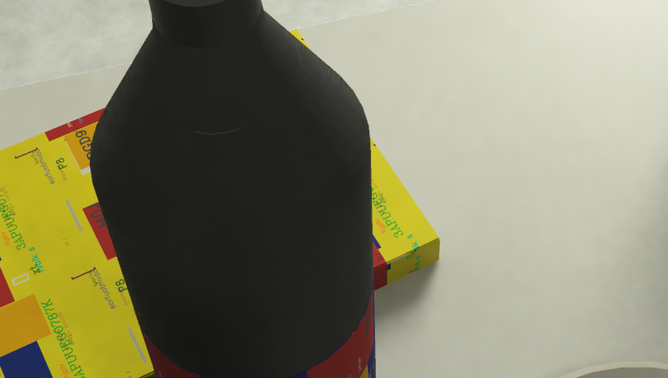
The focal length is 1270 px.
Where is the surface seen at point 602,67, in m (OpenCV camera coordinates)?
(0.150, -0.068, 0.713)

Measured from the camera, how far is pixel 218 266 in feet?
1.228

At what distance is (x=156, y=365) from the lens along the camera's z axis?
0.468 m

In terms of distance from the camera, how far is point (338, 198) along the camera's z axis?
0.381m

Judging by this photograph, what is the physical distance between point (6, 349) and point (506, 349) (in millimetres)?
238

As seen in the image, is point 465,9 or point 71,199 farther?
point 465,9

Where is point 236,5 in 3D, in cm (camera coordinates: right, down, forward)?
(-2.5, -4.8, 33.1)

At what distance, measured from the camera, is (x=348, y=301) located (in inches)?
16.82

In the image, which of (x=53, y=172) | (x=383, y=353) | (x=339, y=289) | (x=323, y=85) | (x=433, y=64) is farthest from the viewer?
(x=433, y=64)

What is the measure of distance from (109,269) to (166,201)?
26.7cm

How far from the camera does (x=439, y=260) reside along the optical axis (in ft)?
2.114

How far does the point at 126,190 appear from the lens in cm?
37.6

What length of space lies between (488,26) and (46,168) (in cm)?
26.2

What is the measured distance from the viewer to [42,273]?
2.050 feet

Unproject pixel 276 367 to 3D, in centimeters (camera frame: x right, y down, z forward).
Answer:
(-2.0, 6.0, 43.0)

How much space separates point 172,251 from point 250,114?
5.0 cm

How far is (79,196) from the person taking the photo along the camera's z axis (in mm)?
651

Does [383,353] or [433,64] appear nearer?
[383,353]

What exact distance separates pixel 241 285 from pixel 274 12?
1.347 m

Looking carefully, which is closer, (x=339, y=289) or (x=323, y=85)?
(x=323, y=85)

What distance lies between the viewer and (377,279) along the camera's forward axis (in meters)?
0.629

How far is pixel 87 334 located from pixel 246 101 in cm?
28.4

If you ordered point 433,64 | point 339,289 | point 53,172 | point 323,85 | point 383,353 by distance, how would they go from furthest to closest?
point 433,64 → point 53,172 → point 383,353 → point 339,289 → point 323,85
